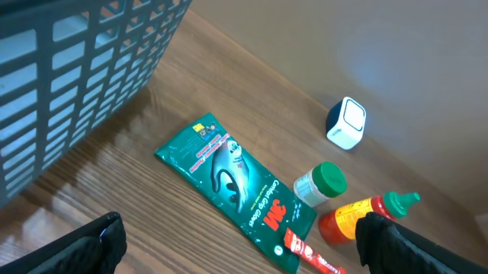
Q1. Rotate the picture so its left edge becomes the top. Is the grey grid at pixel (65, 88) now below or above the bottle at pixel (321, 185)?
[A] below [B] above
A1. B

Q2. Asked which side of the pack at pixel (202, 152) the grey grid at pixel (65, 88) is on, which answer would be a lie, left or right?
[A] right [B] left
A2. A

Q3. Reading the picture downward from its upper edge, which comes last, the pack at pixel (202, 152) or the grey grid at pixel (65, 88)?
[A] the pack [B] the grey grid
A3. A

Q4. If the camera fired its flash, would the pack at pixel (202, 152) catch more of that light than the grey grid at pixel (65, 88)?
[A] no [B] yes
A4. A

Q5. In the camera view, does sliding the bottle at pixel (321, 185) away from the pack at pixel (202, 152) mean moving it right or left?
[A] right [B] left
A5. A

